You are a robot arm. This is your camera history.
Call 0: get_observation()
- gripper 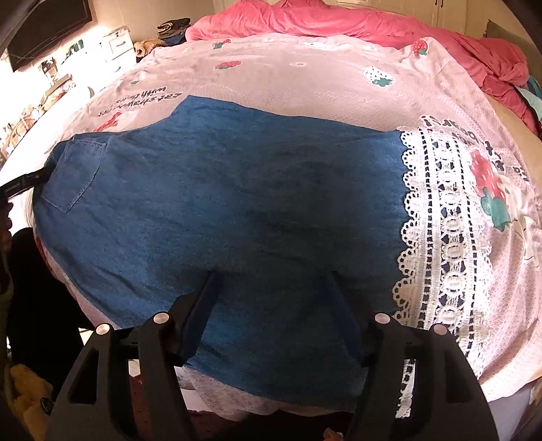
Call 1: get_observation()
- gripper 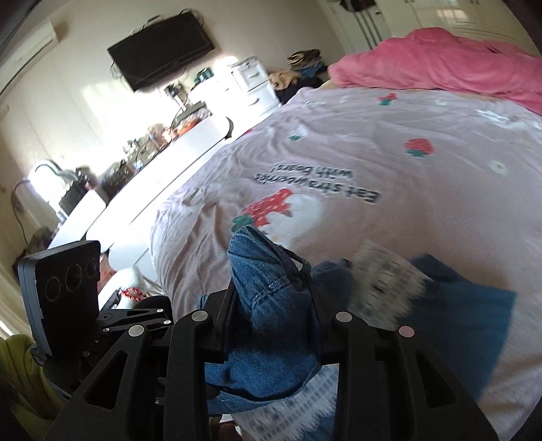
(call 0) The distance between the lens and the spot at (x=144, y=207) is 5.7 inches.
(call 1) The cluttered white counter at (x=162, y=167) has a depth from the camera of 44.4 inches.
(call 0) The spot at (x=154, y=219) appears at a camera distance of 5.4 inches.
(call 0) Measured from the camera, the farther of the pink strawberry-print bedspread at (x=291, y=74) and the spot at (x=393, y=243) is the pink strawberry-print bedspread at (x=291, y=74).
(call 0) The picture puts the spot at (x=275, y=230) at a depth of 4.9 inches.
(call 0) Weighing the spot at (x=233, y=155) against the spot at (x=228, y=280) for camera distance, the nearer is the spot at (x=228, y=280).
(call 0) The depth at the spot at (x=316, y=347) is 3.6 inches.
